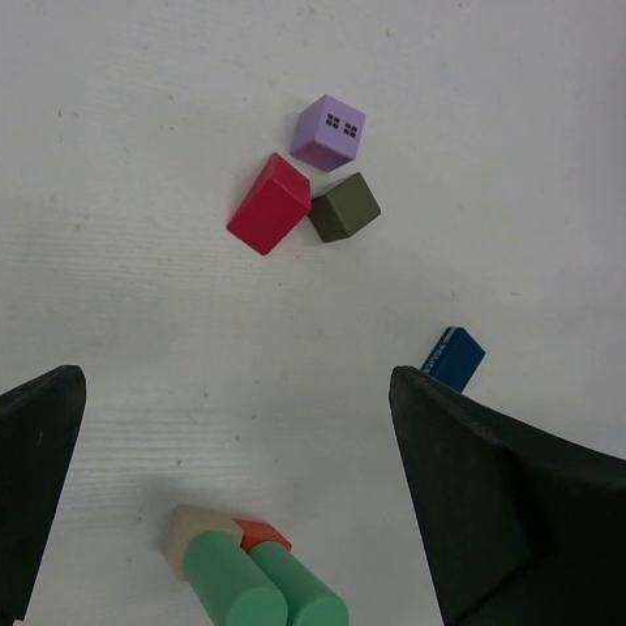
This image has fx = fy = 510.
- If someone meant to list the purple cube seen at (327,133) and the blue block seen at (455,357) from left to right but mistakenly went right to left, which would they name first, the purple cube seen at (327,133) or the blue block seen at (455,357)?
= the blue block
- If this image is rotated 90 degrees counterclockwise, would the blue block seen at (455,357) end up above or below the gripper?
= above
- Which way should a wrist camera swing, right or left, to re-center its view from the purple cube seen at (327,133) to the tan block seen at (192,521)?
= left
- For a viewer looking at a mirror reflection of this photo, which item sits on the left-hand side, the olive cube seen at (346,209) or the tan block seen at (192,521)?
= the olive cube
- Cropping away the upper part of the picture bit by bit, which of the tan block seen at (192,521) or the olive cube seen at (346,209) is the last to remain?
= the tan block
